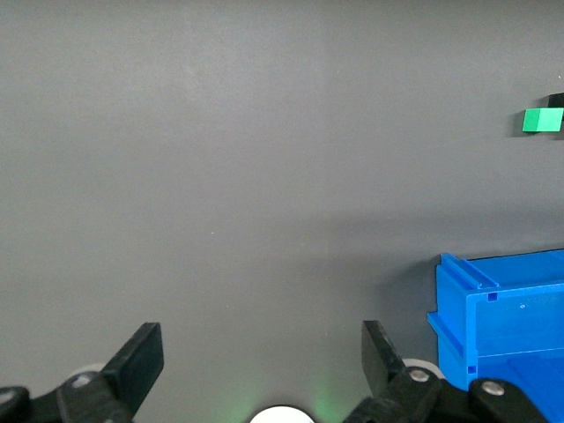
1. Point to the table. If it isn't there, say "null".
<262, 353>
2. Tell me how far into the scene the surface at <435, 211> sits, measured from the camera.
586 mm
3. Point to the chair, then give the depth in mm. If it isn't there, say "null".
null
